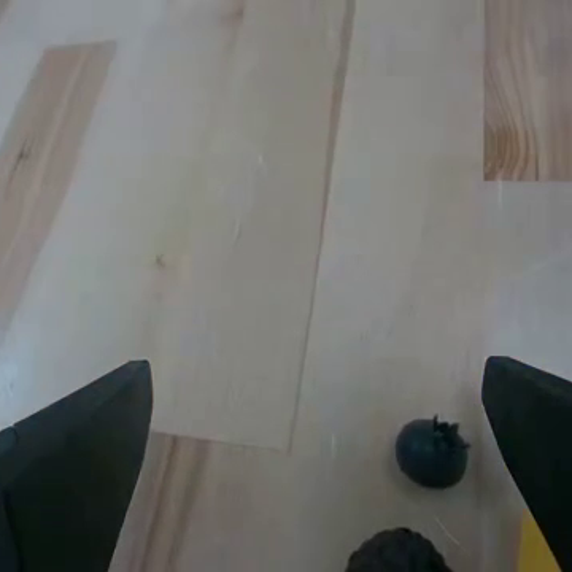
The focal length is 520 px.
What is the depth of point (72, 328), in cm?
15.8
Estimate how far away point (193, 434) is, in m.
0.14
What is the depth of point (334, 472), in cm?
12.3
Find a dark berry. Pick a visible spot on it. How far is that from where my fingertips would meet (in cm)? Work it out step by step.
Where the fingertips would meet: at (320, 378), depth ≈ 10.9 cm
Dark berry: at (431, 450), depth ≈ 11.2 cm
Forward = object depth - fingertip depth = 11.2 - 10.9 = 0.3 cm
Right of the fingertips ≈ 2.4 cm
Down from the fingertips ≈ 1.6 cm
Straight-line distance = √(forward² + right² + down²) = √(0.3² + 2.4² + 1.6²) = 2.9 cm
